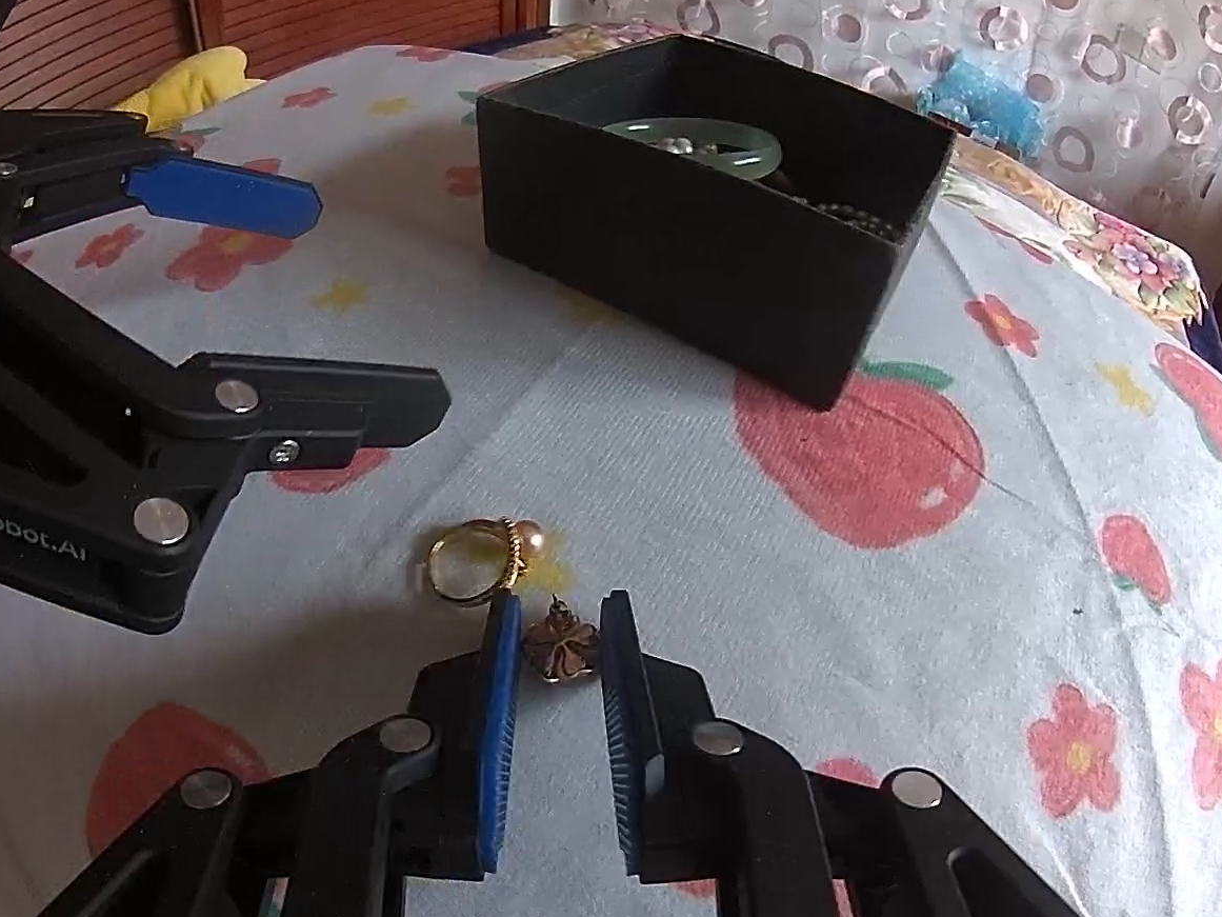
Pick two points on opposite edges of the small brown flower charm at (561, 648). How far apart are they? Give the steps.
Physical size ≈ 1.4 cm
Opposite edges: (540, 675), (583, 621)
Apparent size = sqrt((583 - 540)^2 + (675 - 621)^2) = 69 px
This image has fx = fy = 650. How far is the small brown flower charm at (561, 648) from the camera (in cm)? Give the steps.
Distance from the camera = focal length * physical size / apparent size = 650 * 1.4 / 69 = 13.2 cm
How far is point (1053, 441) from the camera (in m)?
0.168
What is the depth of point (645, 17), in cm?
183.5
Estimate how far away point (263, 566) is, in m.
0.136
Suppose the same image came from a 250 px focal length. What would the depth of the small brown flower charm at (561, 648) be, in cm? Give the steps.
Distance from the camera = focal length * physical size / apparent size = 250 * 1.4 / 69 = 5.1 cm
